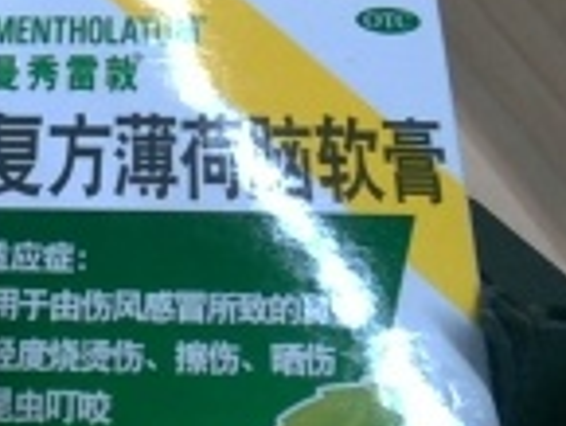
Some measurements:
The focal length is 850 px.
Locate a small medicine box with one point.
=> x=197, y=310
